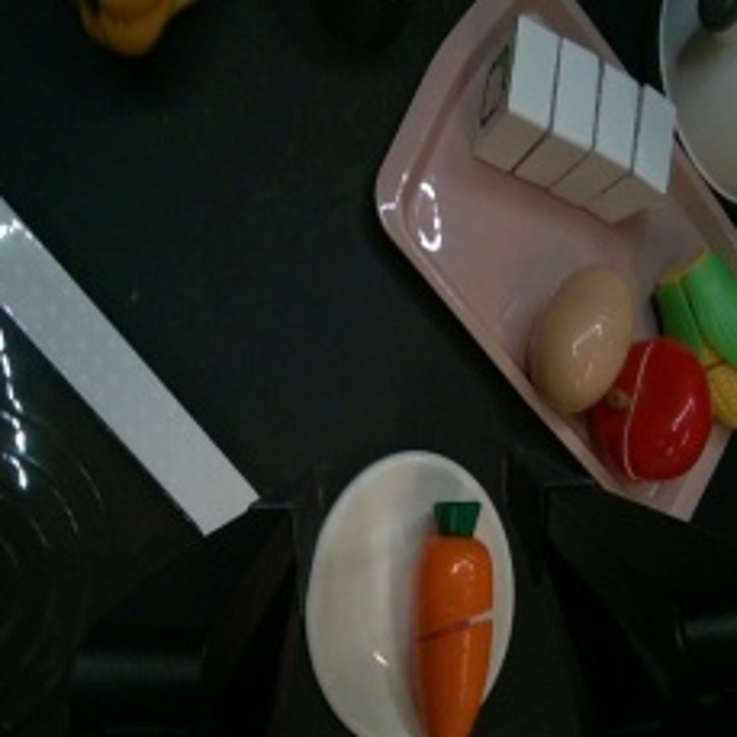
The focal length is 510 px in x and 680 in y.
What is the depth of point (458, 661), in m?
0.196
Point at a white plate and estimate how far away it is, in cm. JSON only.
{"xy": [362, 680], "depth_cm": 21.1}
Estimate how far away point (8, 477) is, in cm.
18.8
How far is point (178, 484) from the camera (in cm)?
19.7
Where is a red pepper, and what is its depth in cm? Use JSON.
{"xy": [648, 410], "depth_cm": 23.2}
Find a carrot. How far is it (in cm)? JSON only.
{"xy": [452, 635], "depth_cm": 19.6}
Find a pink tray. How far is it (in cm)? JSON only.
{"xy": [436, 191], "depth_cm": 24.9}
